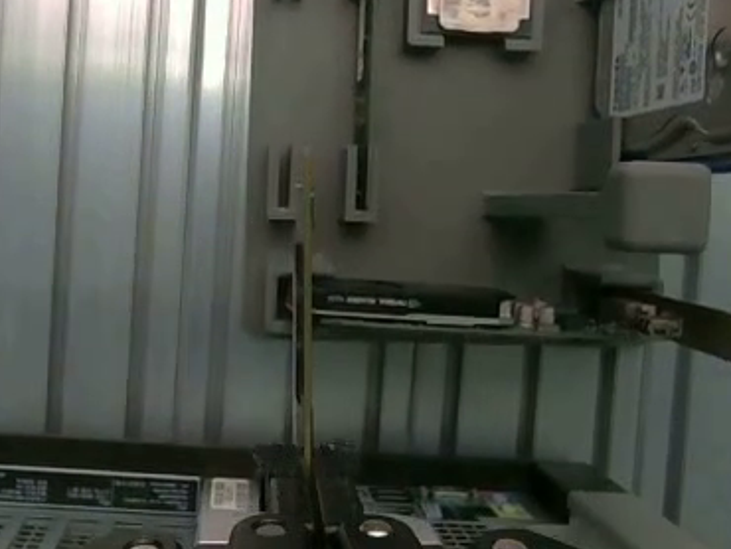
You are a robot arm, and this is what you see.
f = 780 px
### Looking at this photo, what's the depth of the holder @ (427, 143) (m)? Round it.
about 0.38 meters

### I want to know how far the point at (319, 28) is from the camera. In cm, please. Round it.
about 37 centimeters

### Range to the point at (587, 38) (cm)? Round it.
about 39 centimeters

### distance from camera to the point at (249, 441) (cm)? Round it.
about 39 centimeters

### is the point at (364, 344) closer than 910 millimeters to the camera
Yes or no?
yes

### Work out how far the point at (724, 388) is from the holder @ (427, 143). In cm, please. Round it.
about 20 centimeters

